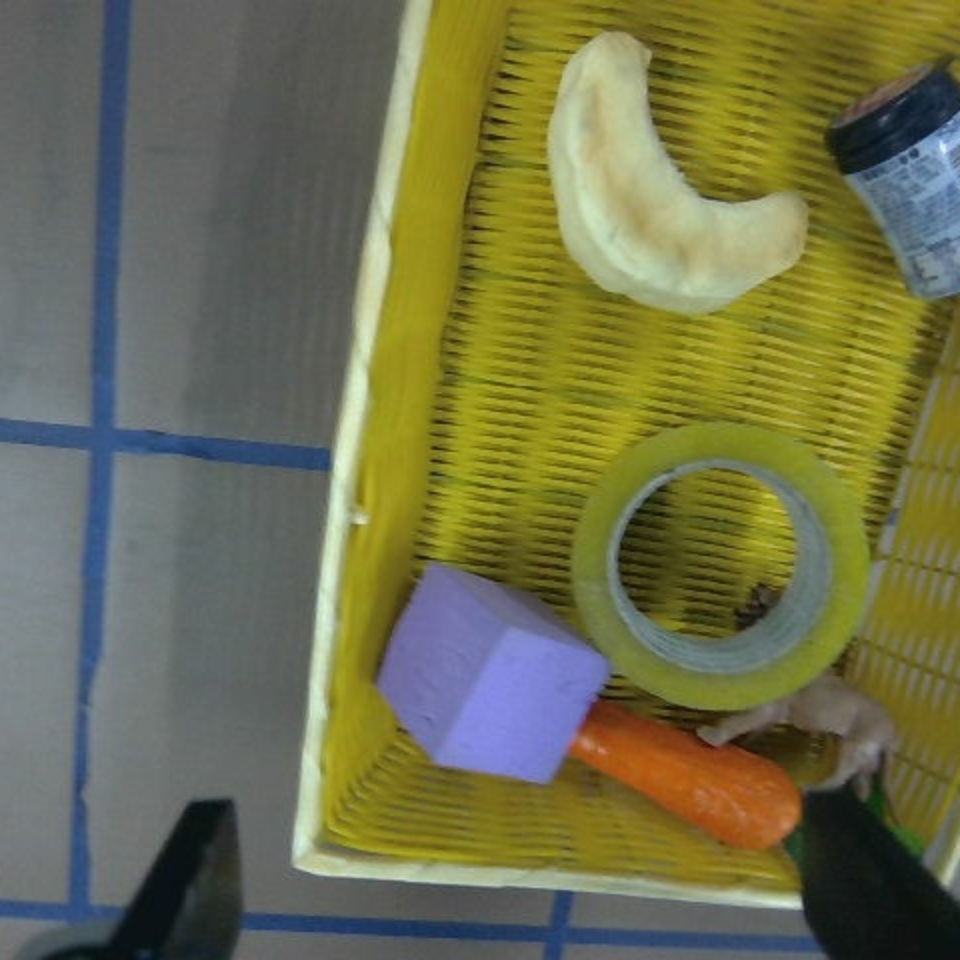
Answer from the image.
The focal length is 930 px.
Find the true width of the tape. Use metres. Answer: 0.110
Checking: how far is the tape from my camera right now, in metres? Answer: 0.358
